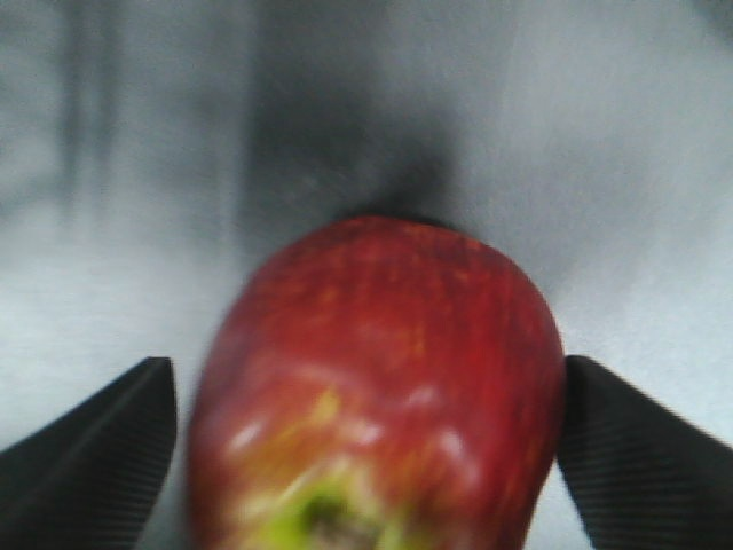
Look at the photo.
The point at x=465, y=23 appears at a camera distance of 135 mm.
A straight line from the point at x=605, y=139 to the point at x=457, y=276 would be 66 mm long.
In terms of distance to the camera, between the point at x=367, y=54 and the point at x=630, y=445 the larger belongs to the point at x=367, y=54.
